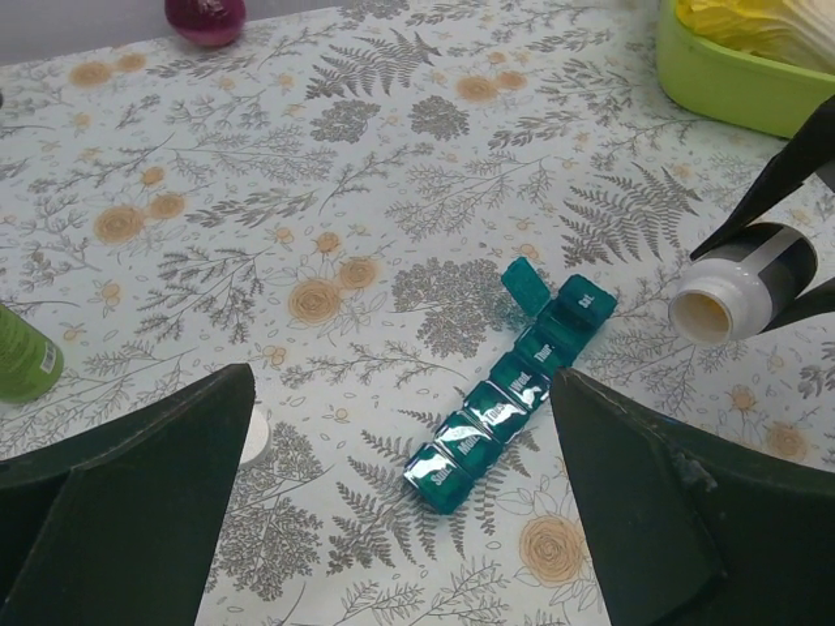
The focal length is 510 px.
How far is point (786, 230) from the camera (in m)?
0.29
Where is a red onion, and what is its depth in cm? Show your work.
Pixel: (206, 22)
Edges: (170, 23), (243, 23)
Size in pixels = 243 - 170 = 73 px
Real size ~ 7.0 cm
Distance from the camera = focal length * real size / size in pixels = 510 * 7.0 / 73 = 48.9 cm
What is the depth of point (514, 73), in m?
0.53
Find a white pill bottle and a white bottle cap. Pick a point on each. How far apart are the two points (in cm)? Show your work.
White pill bottle: at (735, 290), depth ~ 26.5 cm
White bottle cap: at (258, 433), depth ~ 33.4 cm
Gap in the image plane ~ 28.3 cm
Depth gap = 33.4 - 26.5 = 6.9 cm
Total distance = sqrt(gap in the image plane**2 + depth gap**2) = sqrt(28.3**2 + 6.9**2) = 29.1 cm
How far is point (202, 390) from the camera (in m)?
0.12
